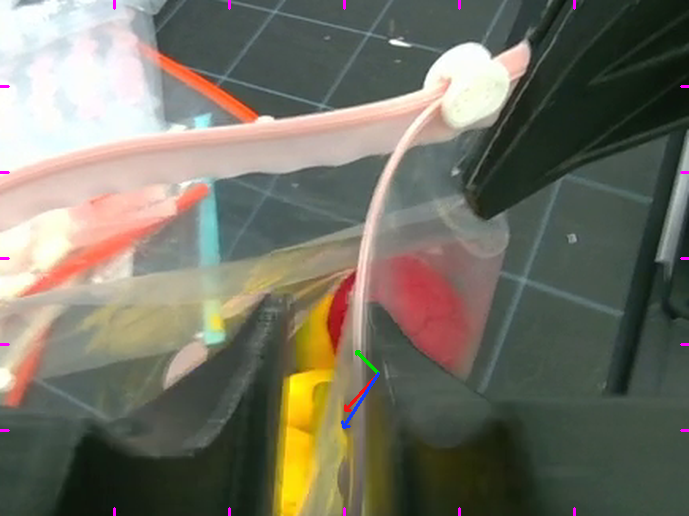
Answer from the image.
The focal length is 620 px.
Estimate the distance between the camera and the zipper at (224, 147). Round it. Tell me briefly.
About 0.13 m from the camera.
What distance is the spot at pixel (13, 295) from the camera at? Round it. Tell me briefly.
About 0.45 m from the camera.
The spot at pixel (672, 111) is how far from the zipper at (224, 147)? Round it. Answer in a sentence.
I'd say 0.11 m.
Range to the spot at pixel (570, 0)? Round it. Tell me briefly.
About 0.12 m.
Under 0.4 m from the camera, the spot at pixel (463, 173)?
Yes
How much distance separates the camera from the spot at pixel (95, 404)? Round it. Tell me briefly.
Estimated at 0.43 m.
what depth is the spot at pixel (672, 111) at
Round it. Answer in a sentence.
The camera is 0.15 m from the spot at pixel (672, 111).
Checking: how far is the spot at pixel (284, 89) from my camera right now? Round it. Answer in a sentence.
The depth is 0.57 m.
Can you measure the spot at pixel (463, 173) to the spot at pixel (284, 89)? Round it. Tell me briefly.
About 0.45 m.
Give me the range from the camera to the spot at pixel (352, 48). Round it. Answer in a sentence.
The camera is 0.59 m from the spot at pixel (352, 48).
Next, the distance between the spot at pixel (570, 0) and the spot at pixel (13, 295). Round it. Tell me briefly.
About 0.44 m apart.
